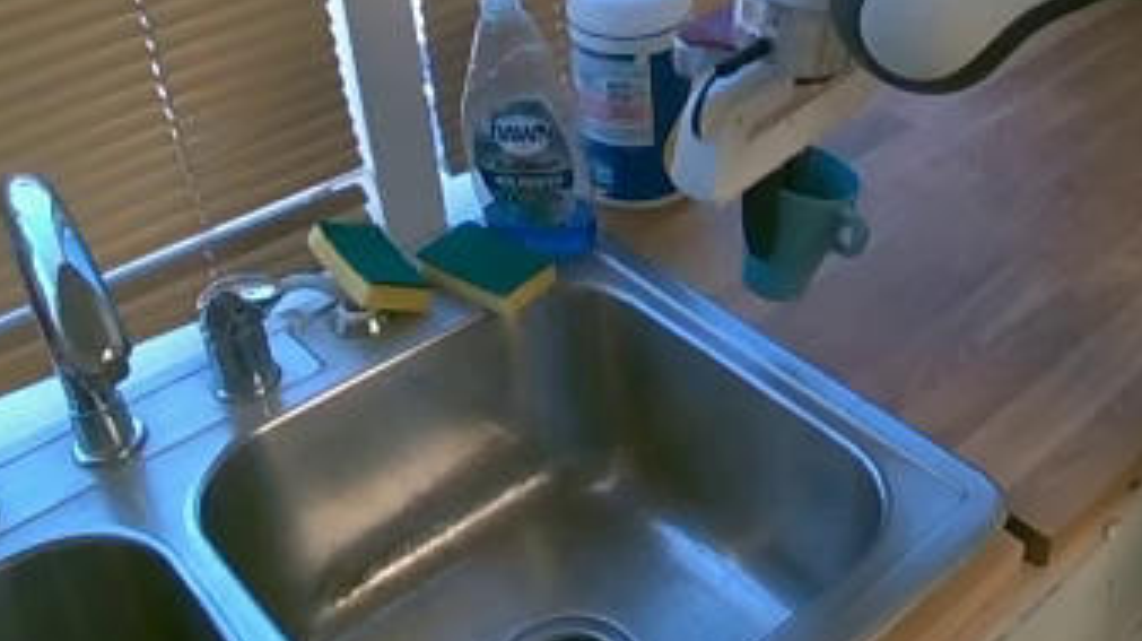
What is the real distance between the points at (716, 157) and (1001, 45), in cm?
20.6
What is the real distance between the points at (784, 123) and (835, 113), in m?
0.069
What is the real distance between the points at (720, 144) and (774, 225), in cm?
14.6
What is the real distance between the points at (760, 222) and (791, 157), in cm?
5.7
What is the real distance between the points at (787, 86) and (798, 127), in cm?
4.7
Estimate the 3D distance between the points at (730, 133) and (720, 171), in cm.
2.7
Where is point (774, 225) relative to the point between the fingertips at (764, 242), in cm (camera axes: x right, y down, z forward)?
0.7, -1.4, -2.3
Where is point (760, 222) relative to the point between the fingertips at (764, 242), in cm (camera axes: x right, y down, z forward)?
-0.3, -1.7, -2.4
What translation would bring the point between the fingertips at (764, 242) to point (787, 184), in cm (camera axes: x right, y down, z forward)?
1.6, -4.4, -3.5
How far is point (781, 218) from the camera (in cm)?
97.6
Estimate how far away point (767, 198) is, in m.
0.951
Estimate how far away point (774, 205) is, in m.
0.957
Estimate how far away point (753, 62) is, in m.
0.859
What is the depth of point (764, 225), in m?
0.971
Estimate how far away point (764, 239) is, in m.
0.979
